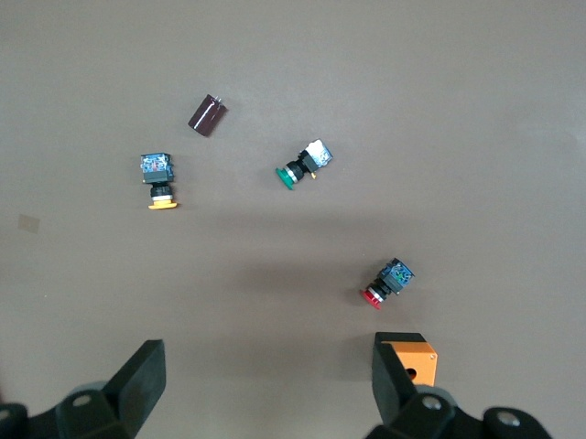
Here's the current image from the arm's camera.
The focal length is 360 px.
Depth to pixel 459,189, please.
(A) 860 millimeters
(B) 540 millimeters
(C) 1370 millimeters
(B)
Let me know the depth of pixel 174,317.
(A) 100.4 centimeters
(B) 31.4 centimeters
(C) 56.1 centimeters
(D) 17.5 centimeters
(C)
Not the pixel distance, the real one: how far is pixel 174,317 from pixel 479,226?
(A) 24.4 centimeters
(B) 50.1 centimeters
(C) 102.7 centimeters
(B)
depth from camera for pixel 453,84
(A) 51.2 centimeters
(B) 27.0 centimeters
(A)
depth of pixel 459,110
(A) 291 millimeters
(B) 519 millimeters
(B)
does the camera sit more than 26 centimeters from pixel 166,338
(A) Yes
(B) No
(A)
